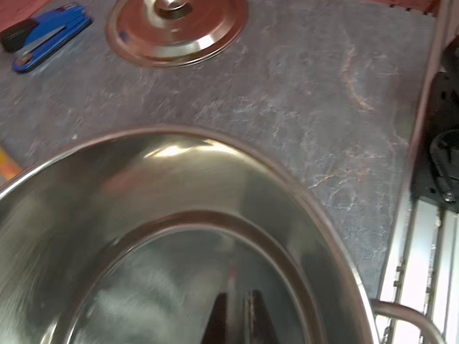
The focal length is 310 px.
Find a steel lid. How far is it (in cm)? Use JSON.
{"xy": [178, 18], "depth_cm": 54.7}
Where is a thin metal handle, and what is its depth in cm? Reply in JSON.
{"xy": [420, 322], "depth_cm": 14.5}
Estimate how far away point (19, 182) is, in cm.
21.1
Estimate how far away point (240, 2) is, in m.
0.580
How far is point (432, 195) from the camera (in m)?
0.351
